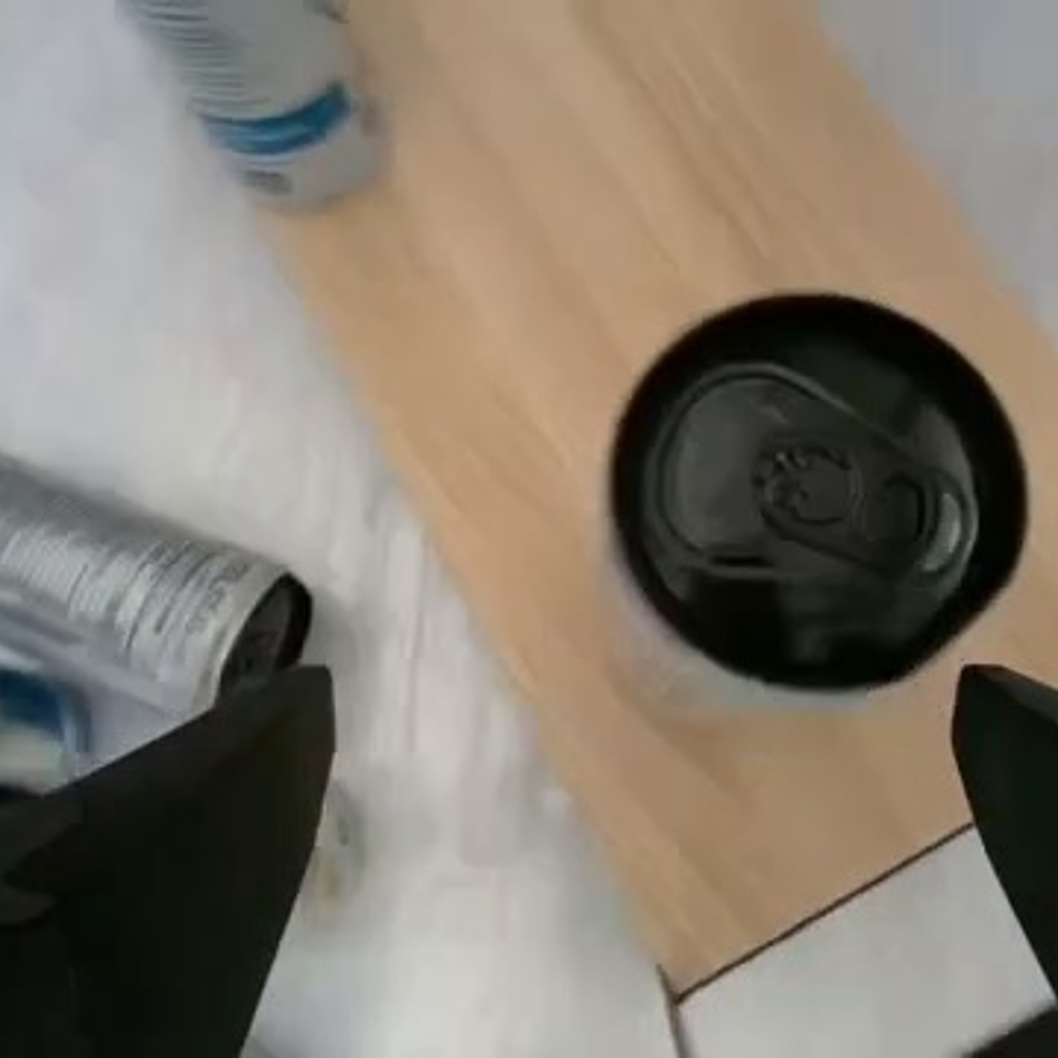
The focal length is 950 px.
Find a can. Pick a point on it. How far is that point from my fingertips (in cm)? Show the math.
Where the fingertips would meet: at (634, 704), depth ≈ 11.0 cm
Can: at (157, 612), depth ≈ 27.2 cm
Forward = object depth - fingertip depth = 27.2 - 11.0 = 16.2 cm
Right of the fingertips ≈ -12.2 cm
Down from the fingertips ≈ 0.2 cm
Distance = √(forward² + right² + down²) = √(16.2² + (-12.2)² + 0.2²) = 20.3 cm
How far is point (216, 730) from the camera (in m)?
0.086
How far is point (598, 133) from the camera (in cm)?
31.5
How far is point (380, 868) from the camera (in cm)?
30.7
